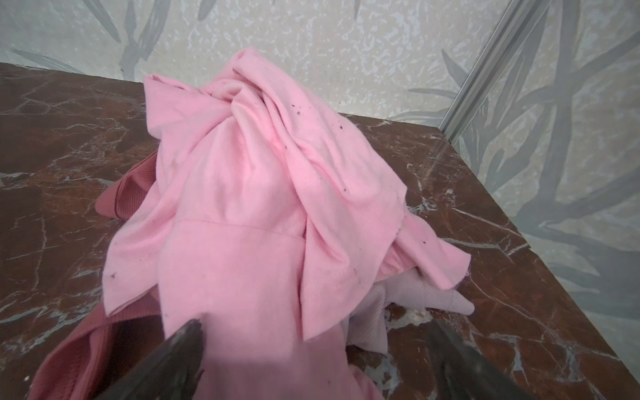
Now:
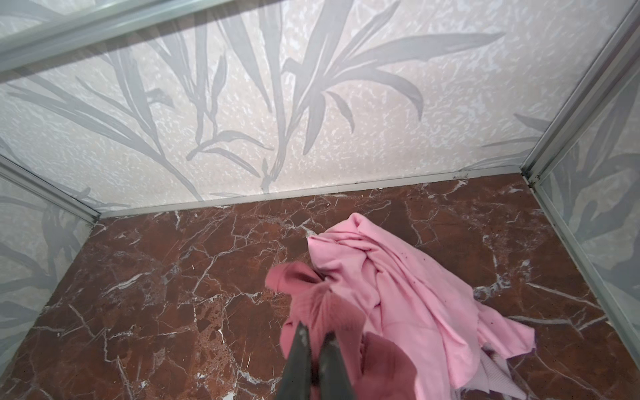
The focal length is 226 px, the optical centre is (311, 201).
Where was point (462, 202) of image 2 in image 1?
[386, 135]
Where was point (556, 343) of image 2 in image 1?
[489, 267]
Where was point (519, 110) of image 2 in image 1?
[446, 46]
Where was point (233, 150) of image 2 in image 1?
out of view
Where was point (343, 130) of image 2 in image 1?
out of view
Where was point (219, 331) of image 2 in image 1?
out of view
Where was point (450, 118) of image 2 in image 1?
[386, 29]
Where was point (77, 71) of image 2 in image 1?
out of view
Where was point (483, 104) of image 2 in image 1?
[419, 22]
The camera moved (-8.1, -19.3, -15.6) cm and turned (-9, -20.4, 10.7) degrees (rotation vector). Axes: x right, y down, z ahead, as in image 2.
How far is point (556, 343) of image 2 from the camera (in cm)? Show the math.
In image 1: (489, 267)
Lens distortion: small, but non-square pixels can throw off triangulation
Depth ≈ 31.3 cm
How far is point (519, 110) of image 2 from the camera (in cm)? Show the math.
In image 1: (446, 46)
Lens distortion: small, but non-square pixels can throw off triangulation
Depth ≈ 39.9 cm
